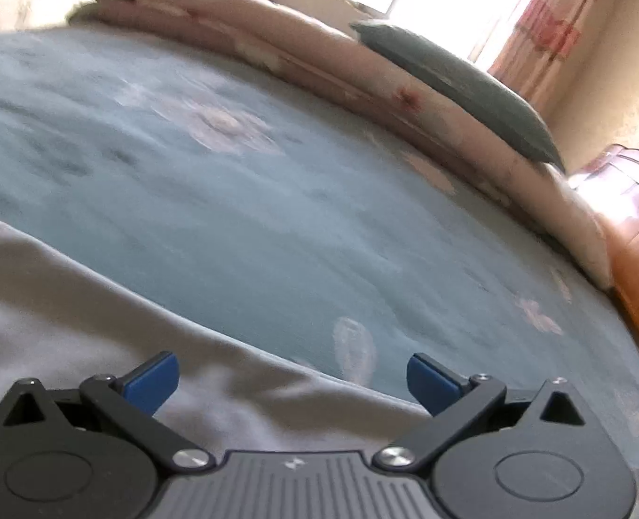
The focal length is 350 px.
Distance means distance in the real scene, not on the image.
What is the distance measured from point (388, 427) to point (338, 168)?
361mm

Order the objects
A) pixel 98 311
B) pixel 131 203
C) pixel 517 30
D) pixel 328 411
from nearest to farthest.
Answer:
pixel 98 311, pixel 328 411, pixel 131 203, pixel 517 30

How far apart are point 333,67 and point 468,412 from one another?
33.10 inches

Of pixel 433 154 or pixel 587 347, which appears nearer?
pixel 587 347

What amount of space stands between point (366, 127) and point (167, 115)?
1.578 ft

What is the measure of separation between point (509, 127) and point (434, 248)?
0.61 metres

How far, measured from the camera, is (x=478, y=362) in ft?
0.98

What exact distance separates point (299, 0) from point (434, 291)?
224.6 cm

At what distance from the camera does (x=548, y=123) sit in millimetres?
1929

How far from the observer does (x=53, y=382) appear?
11.9 centimetres

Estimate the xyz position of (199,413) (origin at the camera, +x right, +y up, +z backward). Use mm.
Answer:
(-56, -73, -149)

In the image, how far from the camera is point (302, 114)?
59.9cm

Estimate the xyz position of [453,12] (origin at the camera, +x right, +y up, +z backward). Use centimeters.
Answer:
(94.3, 168.3, -182.3)

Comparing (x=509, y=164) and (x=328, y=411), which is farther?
(x=509, y=164)

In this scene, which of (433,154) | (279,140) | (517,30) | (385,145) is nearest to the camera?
(279,140)

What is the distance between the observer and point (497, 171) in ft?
2.59

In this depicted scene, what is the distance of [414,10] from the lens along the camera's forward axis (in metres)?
1.87

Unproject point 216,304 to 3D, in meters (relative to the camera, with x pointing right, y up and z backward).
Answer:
(-0.063, -0.027, -0.207)

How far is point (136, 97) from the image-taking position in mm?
375

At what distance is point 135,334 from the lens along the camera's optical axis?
15.7 cm

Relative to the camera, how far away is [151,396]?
0.10 meters

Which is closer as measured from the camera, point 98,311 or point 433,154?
point 98,311

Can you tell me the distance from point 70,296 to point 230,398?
0.10m
